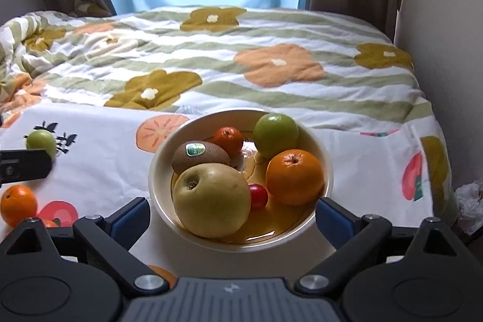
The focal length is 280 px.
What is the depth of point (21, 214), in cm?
25.7
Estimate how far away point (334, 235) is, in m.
0.11
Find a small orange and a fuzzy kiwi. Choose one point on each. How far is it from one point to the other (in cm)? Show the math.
Small orange: at (294, 180), depth: about 25.8 cm
Fuzzy kiwi: at (192, 153), depth: about 29.8 cm
Offset across the image: about 10.4 cm
Depth offset = 29.8 - 25.8 = 4.0 cm
Straight-line distance = sqrt(offset across the image^2 + depth offset^2) = sqrt(10.4^2 + 4.0^2) = 11.1 cm
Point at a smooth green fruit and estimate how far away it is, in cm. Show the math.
Location: (275, 131)
Edges: (254, 141), (296, 124)
Span in the image = sqrt((296 - 254)^2 + (141 - 124)^2) = 45 px
Real span: about 5.2 cm
Depth = focal length * real span / span in the image = 280 * 5.2 / 45 = 32.4 cm
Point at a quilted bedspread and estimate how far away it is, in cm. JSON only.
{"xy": [326, 70], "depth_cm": 82.1}
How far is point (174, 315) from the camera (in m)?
0.05
